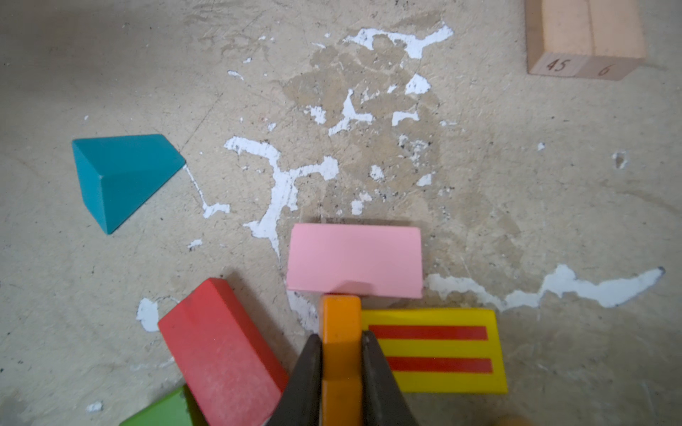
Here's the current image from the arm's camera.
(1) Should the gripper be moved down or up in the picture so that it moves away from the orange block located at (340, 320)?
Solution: down
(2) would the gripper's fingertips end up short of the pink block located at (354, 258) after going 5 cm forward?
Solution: no
